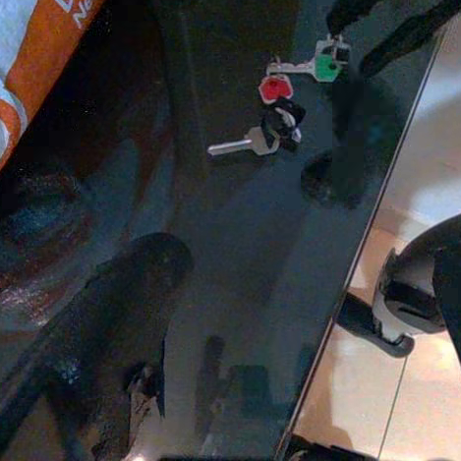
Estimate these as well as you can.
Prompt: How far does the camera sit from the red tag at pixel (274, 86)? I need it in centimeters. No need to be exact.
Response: 27 cm

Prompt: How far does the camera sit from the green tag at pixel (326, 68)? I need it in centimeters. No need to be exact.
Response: 28 cm

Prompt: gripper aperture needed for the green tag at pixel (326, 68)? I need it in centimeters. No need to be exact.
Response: 2 cm

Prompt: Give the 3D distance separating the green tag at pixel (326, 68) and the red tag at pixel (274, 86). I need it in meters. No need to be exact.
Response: 0.04 m

